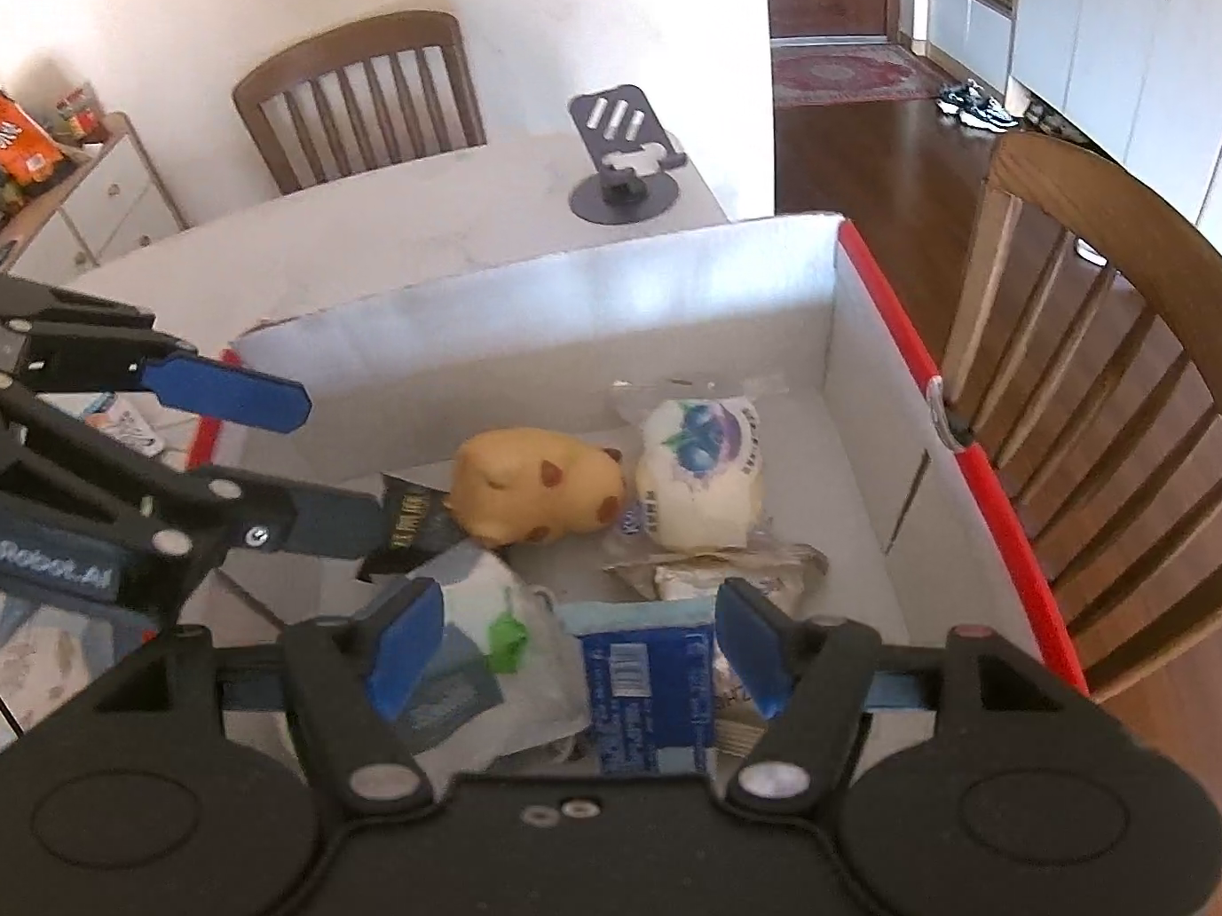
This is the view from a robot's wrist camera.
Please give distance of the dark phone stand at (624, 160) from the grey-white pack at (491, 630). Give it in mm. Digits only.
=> 331
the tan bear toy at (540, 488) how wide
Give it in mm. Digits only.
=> 46
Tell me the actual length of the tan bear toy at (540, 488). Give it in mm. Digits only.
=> 73
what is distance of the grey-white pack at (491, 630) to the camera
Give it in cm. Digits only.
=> 20
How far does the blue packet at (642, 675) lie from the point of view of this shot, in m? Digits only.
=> 0.20
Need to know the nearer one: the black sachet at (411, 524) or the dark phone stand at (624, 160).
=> black sachet
